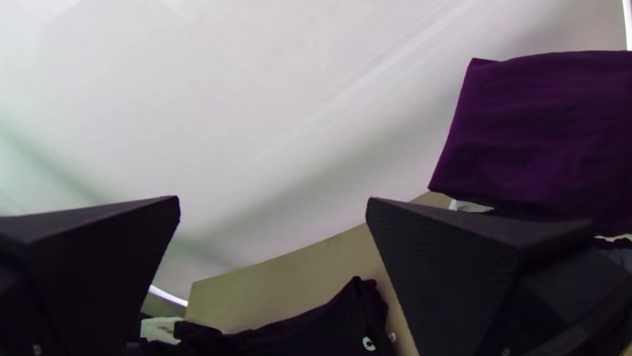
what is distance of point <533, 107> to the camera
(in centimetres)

25 centimetres

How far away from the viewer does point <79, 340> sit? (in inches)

2 inches

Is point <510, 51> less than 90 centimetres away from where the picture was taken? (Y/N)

Y

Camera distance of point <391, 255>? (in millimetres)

97 millimetres

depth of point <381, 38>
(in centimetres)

40 centimetres

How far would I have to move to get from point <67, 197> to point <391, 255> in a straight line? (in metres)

0.96 metres

